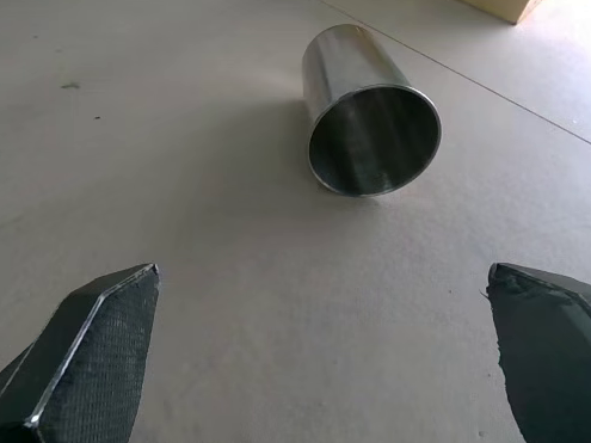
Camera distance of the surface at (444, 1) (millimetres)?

396mm.

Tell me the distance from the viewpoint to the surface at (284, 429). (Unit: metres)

0.147m.

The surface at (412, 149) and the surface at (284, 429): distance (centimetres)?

14.5cm.

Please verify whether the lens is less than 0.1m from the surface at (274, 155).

No.

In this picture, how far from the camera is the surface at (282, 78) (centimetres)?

27.8cm.

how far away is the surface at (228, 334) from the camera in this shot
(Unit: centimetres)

16.6cm.

